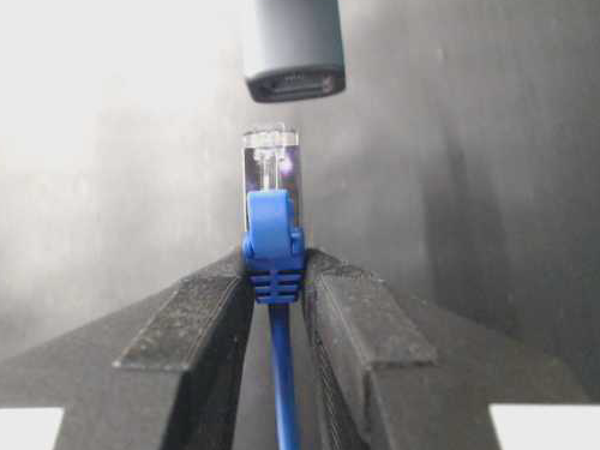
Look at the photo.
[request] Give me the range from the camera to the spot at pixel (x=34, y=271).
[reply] 25.3 centimeters.
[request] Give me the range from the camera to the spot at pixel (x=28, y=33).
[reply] 29.0 centimeters.
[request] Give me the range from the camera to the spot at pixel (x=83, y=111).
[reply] 27.8 centimeters.
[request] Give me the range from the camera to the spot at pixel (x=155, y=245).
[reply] 25.6 centimeters.
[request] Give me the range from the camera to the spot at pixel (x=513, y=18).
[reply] 27.5 centimeters.
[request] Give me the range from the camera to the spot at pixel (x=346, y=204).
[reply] 24.9 centimeters.
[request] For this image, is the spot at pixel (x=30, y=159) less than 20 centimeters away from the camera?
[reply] Nope.
